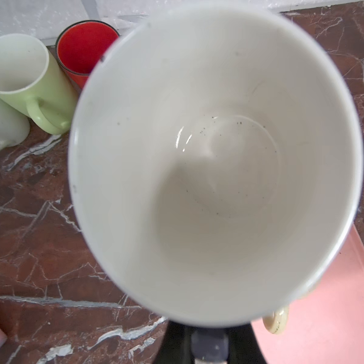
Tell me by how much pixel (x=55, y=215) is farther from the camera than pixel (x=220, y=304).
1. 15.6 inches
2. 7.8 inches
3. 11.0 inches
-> 3. 11.0 inches
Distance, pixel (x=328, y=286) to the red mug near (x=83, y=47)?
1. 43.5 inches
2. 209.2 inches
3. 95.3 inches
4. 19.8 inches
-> 4. 19.8 inches
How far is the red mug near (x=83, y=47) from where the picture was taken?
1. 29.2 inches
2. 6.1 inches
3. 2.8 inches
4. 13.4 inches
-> 4. 13.4 inches
